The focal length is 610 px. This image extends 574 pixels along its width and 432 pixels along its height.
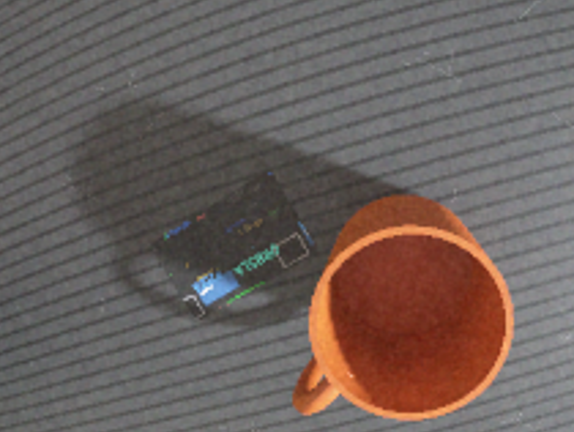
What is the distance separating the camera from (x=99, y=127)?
351 mm

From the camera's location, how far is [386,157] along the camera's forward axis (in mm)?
327

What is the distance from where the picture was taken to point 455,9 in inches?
12.16

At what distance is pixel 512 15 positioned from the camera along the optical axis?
304 millimetres

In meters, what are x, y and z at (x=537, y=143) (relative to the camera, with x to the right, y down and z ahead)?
(0.136, -0.042, 0.312)

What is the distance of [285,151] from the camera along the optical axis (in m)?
0.335

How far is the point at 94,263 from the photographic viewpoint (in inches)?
14.35

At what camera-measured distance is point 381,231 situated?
0.228m

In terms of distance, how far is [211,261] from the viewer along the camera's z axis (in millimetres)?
351
